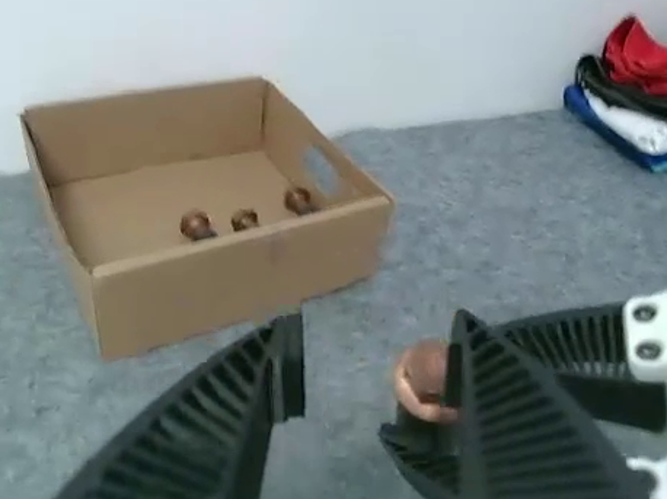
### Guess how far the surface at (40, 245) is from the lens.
Approx. 44.6 cm.

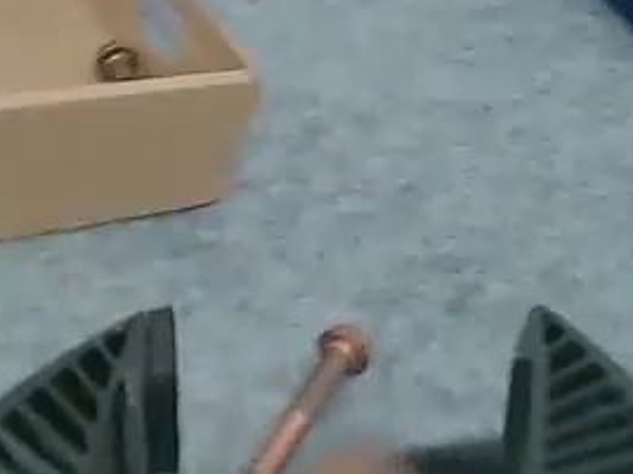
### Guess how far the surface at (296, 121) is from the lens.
Approx. 51.0 cm.

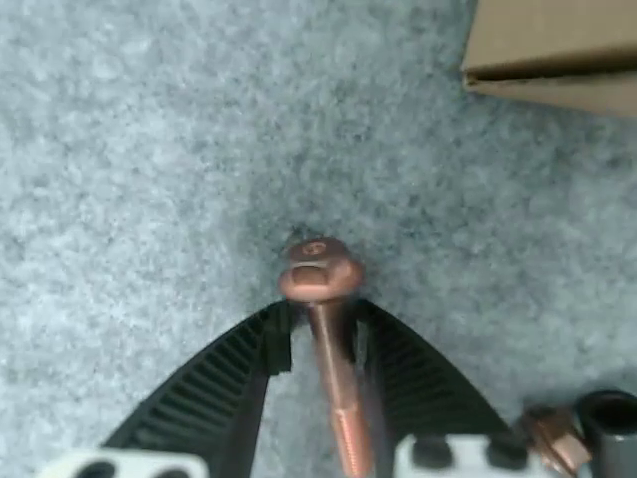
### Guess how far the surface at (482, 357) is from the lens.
Approx. 12.9 cm.

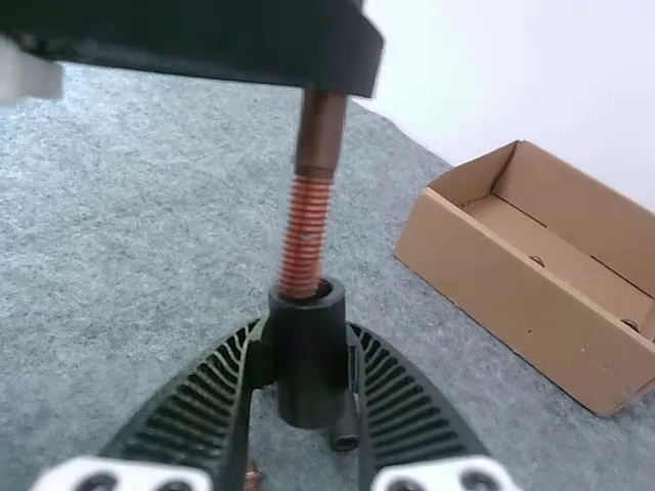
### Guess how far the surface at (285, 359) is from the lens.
Approx. 11.9 cm.

